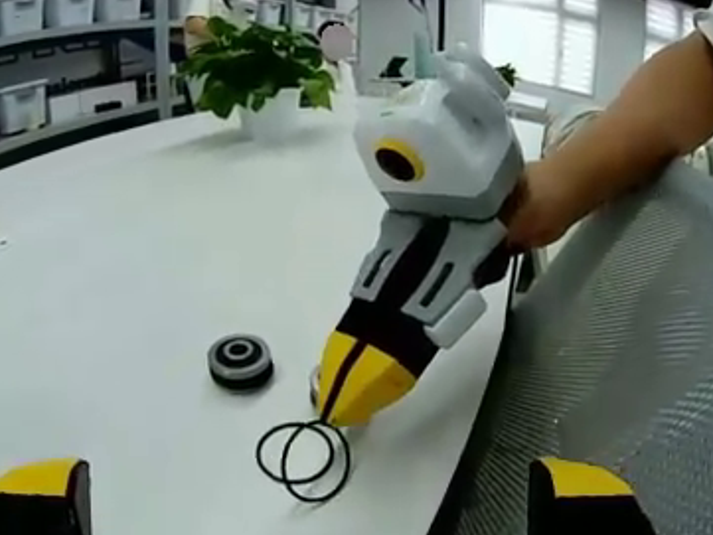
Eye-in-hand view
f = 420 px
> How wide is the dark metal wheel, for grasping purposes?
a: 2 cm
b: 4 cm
b
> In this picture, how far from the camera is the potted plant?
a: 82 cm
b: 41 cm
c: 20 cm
a
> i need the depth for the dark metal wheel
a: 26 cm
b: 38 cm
a
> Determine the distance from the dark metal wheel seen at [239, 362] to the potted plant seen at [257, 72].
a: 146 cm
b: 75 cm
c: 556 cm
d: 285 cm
b
